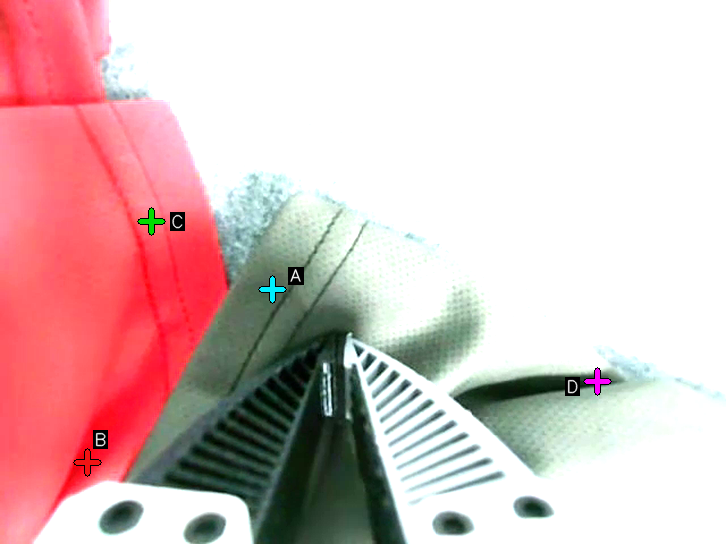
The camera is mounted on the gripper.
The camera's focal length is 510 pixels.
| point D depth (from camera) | 5.7 inches |
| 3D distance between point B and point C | 2.4 inches |
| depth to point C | 5.1 inches |
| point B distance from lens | 4.9 inches |
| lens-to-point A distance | 5.2 inches |
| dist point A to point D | 3.7 inches |
